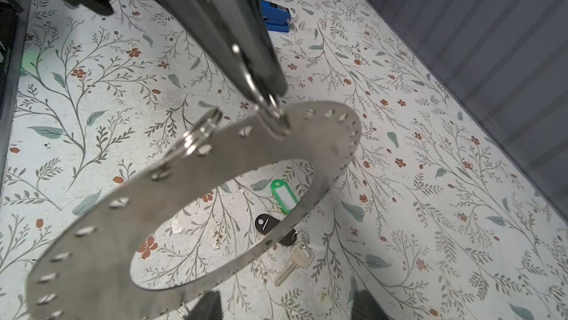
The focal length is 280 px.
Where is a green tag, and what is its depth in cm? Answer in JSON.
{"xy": [282, 191], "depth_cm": 33.8}
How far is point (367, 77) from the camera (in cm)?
53.9
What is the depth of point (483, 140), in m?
0.519
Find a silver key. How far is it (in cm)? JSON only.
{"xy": [301, 257], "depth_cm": 29.8}
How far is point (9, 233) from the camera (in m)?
0.244
